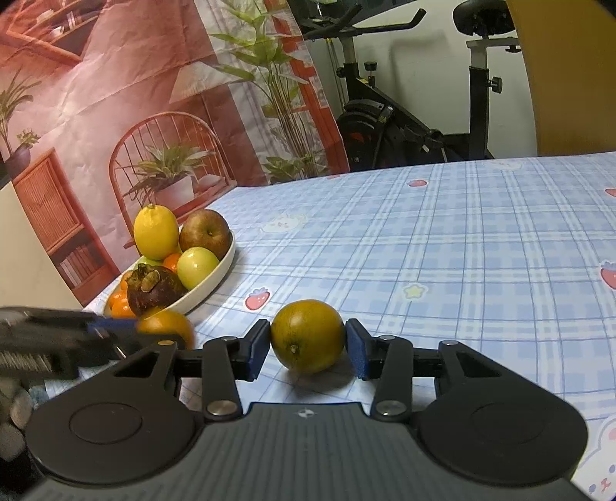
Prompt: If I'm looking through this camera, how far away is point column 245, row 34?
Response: 84.8 cm

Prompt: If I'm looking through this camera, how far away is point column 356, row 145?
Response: 124.8 cm

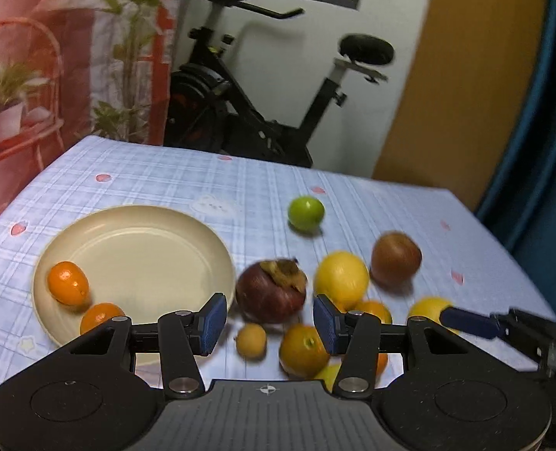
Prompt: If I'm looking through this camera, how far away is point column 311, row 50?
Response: 114.6 cm

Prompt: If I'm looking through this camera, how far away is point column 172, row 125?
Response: 121.6 cm

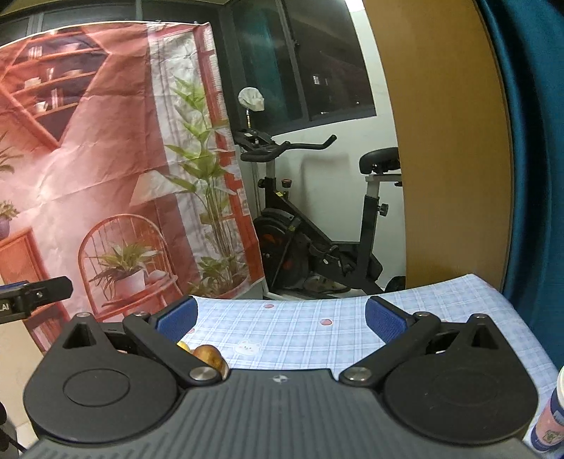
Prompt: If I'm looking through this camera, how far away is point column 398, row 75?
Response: 54.2 cm

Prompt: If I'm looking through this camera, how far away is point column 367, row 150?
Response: 128.1 cm

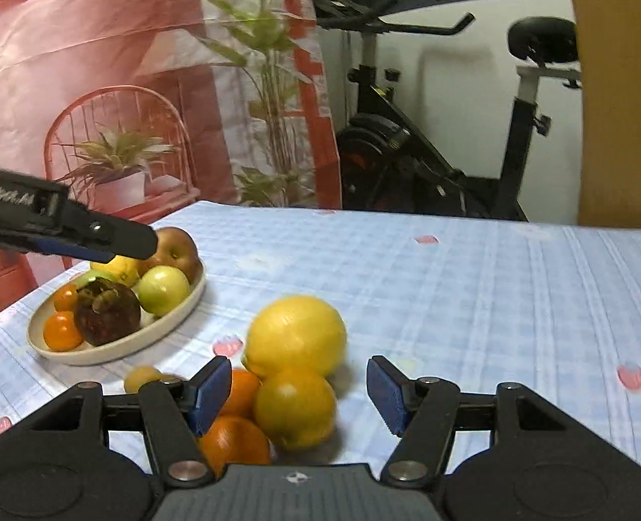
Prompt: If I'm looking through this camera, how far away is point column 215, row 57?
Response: 93.4 cm

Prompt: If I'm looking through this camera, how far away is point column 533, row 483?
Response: 4.7 cm

